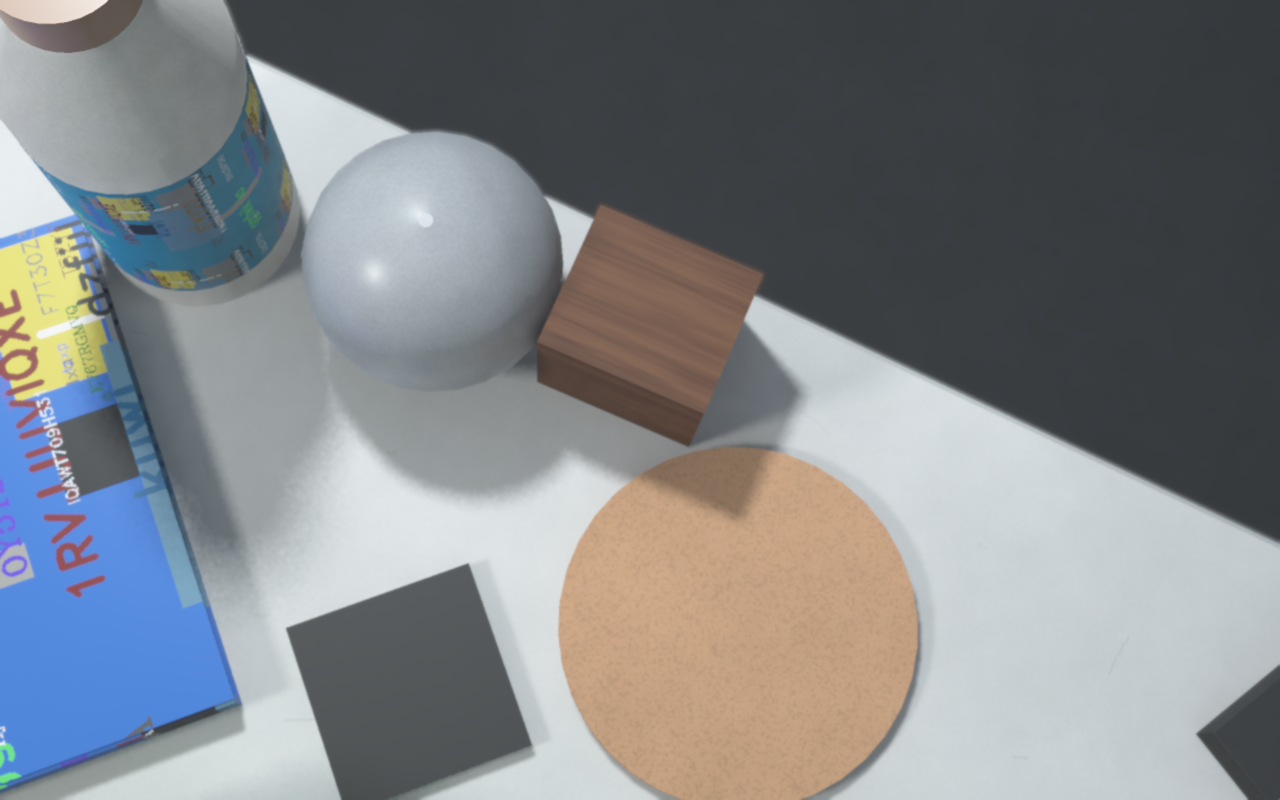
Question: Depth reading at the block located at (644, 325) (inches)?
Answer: 16.8 inches

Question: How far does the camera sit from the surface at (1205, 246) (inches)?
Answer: 49.1 inches

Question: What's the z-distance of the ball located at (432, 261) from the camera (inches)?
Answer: 15.9 inches

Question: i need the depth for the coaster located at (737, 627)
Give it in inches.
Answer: 17.7 inches

